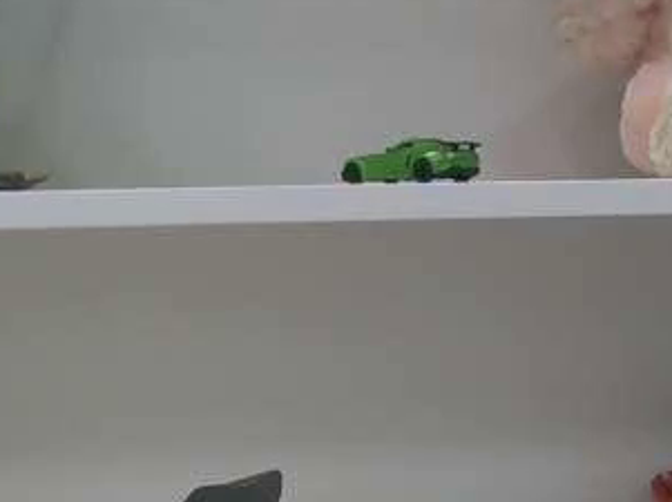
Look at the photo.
How far is the surface at column 251, row 175 beyond the surface at column 498, row 188 as seen from the camera? In cm, please. Round it. -> 25 centimeters.
From where this photo was taken, how far away is the surface at column 210, row 201? In cm, please. Round it. -> 44 centimeters.
What's the range from the camera to the surface at column 313, row 181? In cm, please. Round it. -> 67 centimeters.
